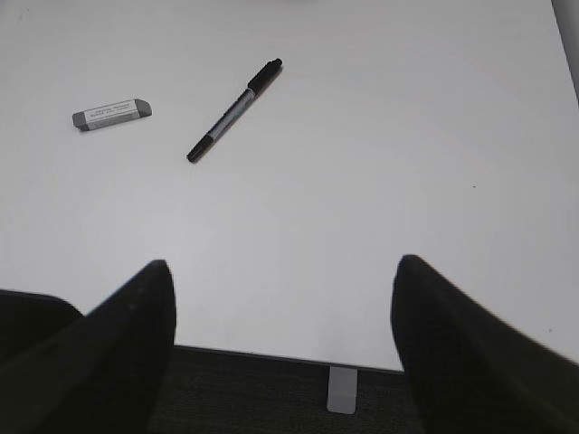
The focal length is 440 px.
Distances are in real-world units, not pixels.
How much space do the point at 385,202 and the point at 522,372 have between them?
0.306 m

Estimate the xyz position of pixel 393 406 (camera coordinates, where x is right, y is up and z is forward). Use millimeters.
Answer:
(214, -432, 937)

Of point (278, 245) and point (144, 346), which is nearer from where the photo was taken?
point (144, 346)

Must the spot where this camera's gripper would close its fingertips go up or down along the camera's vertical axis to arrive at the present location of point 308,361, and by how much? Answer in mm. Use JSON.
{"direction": "down", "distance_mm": 88}

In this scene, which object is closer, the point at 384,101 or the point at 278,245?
the point at 278,245

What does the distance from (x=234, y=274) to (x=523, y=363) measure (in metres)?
0.279

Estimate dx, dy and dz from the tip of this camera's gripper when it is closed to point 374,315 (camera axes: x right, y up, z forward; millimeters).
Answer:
(63, -59, 206)

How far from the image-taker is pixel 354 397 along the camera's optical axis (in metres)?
0.919

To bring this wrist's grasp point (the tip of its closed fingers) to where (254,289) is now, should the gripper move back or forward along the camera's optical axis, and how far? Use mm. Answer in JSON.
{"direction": "forward", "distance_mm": 211}

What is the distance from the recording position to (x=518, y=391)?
6.4cm

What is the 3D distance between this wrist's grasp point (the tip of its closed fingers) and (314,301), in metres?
0.216

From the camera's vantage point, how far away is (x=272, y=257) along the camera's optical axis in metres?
0.344

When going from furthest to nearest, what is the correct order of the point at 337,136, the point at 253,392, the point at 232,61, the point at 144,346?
the point at 253,392 → the point at 232,61 → the point at 337,136 → the point at 144,346

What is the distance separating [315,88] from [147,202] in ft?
0.617

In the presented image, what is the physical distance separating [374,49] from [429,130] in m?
0.109

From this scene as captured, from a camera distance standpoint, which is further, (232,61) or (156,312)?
(232,61)

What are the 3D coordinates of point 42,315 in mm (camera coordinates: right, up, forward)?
(-177, -82, 318)

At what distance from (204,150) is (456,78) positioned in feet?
0.836

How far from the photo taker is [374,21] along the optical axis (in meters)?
0.471

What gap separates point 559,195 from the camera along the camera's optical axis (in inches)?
15.03

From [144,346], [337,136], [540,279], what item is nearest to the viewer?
[144,346]

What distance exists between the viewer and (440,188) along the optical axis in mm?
380

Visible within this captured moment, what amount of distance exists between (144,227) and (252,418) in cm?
70.5

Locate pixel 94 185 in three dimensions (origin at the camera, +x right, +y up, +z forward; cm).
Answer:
(-16.2, 1.2, 36.7)

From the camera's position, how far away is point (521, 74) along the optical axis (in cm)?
44.5

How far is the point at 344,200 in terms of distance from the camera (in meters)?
0.370

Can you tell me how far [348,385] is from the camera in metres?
0.927
